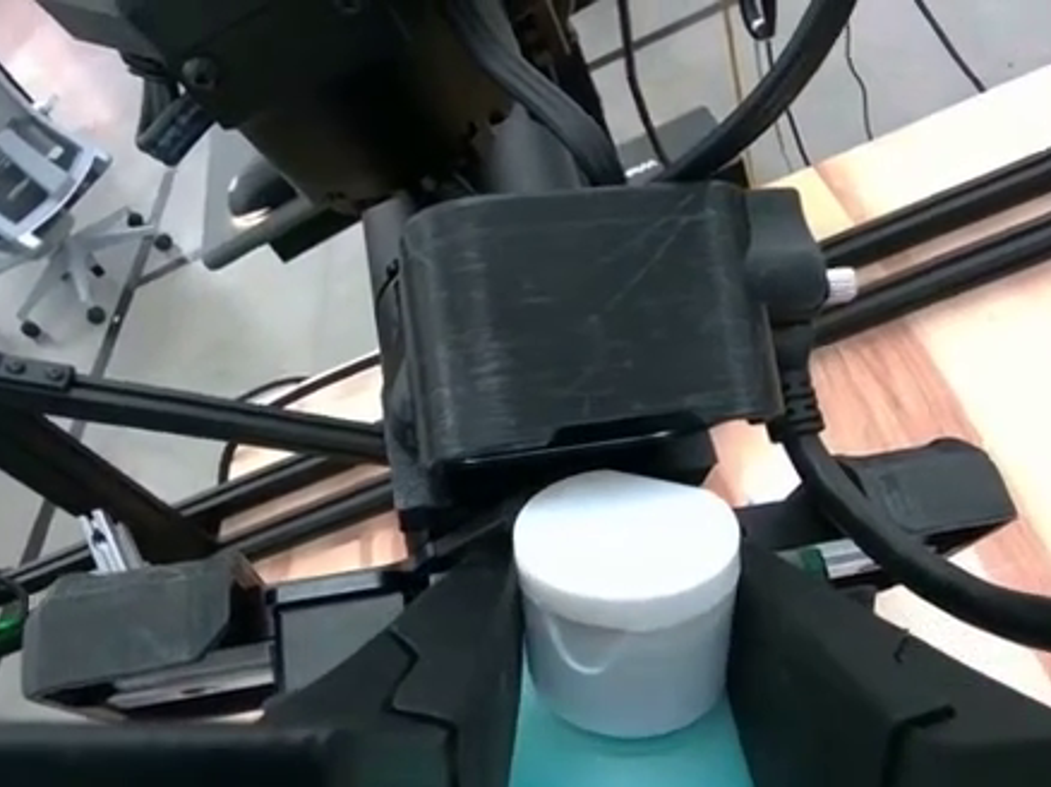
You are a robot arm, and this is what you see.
### Width of the white cap near column 625, row 536 please.
26 mm

